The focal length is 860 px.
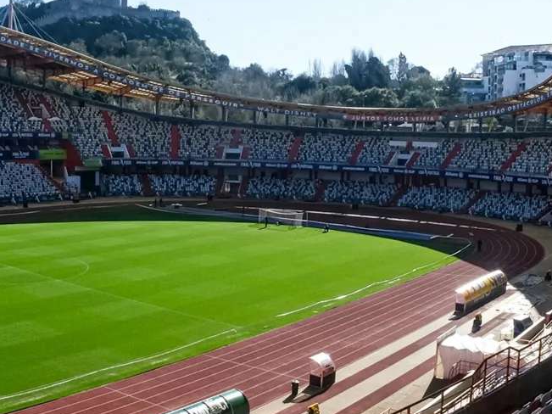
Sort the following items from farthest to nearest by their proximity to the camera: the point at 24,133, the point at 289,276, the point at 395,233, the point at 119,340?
the point at 24,133 → the point at 395,233 → the point at 289,276 → the point at 119,340

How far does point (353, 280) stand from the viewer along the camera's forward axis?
3694 centimetres

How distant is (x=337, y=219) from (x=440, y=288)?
24.4m

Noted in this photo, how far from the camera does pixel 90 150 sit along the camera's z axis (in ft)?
235

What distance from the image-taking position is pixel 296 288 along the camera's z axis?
35005 mm

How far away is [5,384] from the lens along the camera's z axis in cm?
2181

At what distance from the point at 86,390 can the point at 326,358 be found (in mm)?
6262

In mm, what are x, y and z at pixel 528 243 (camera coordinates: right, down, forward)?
(14142, 2094, 48602)

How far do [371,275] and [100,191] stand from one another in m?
38.1

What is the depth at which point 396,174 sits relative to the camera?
235 feet

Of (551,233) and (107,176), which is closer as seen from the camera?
(551,233)

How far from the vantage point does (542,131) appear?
68.8 m

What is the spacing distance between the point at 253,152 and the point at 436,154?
1604 centimetres

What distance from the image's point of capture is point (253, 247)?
45441mm

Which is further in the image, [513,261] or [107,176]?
[107,176]

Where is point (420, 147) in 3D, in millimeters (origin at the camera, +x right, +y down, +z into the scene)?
(12133, -5006, 73228)

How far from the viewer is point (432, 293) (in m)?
34.6

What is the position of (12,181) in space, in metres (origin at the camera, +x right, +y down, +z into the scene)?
(-19.72, -1.84, 64.03)

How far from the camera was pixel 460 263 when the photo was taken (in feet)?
137

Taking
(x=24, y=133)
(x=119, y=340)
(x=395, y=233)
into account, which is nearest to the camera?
(x=119, y=340)

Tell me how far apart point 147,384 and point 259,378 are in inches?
119

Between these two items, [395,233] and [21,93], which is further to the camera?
[21,93]

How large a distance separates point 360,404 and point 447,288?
15445 millimetres
